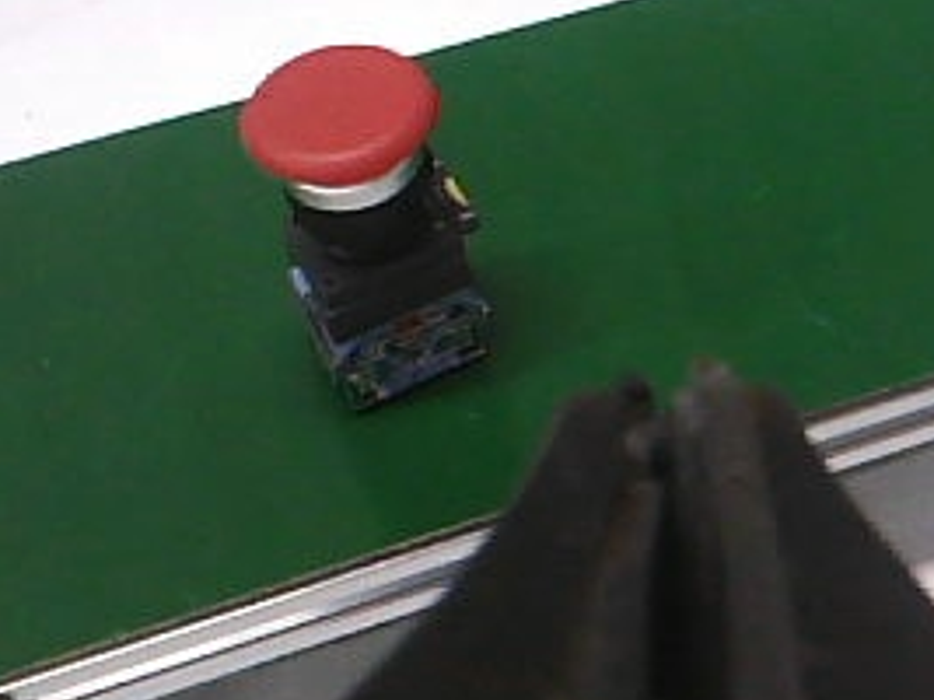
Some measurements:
- For the red button, is its width over 5.4 centimetres? Return JSON.
- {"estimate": false}
